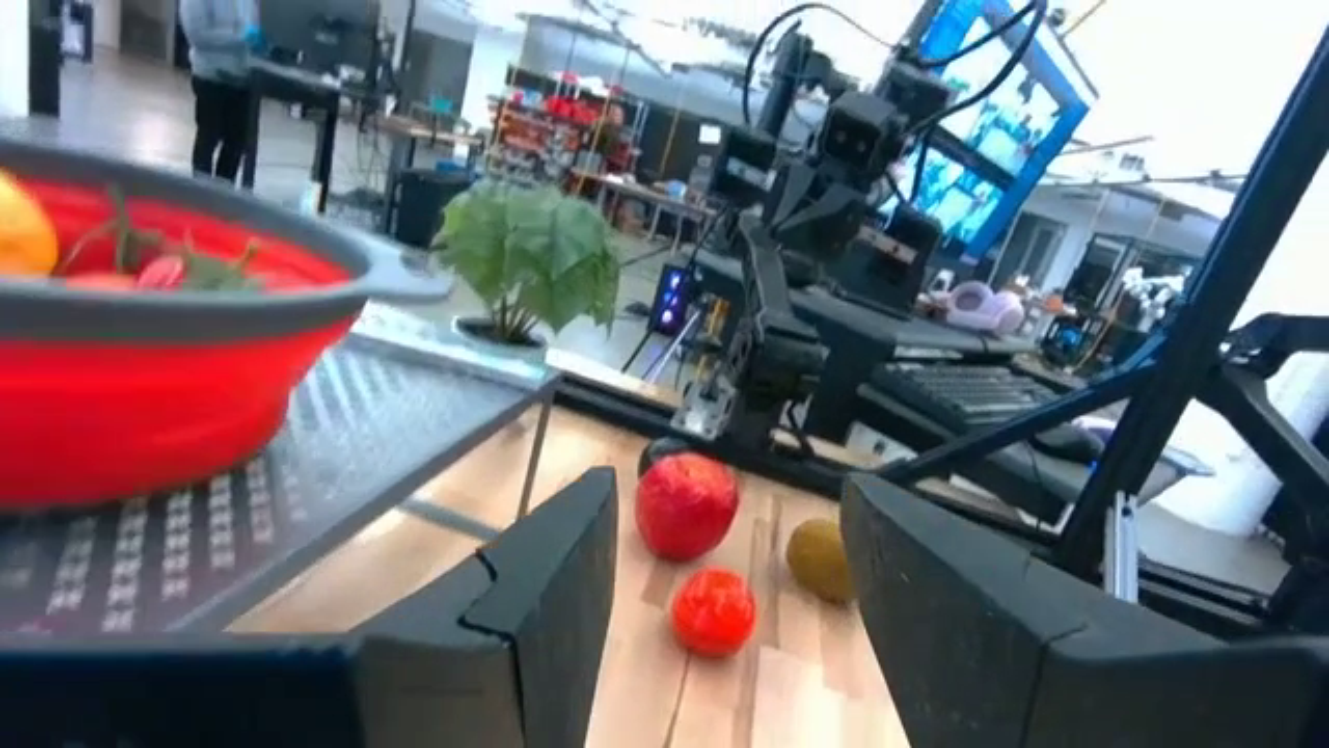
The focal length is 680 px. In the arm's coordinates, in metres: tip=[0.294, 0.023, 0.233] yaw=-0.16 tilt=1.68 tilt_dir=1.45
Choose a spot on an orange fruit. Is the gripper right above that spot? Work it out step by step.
Orange fruit: pixel (30, 246)
Going straight down, the gripper lands: below the image
Error right in the image ≈ -0.242 m
Error up in the image ≈ 0.142 m
Image right, in the arm's axes = (cos(yaw), sin(yaw)) = (cos(-0.16), sin(-0.16)) = (0.987, -0.159)
Image up, in the arm's axes = (-sin(yaw), cos(yaw)) = (0.159, 0.987)
Move = error right × image right + error up × image up = -0.242 × (0.987, -0.159) + 0.142 × (0.159, 0.987) = (-0.216, 0.179) m
New position = tip + move = (0.294, 0.023) + (-0.216, 0.179) = (0.078, 0.202) m
Length of the move = √((-0.216)² + 0.179²) = 0.281 m
Lined up (within 0.02 m)? 0.281 ≥ 0.02, so no
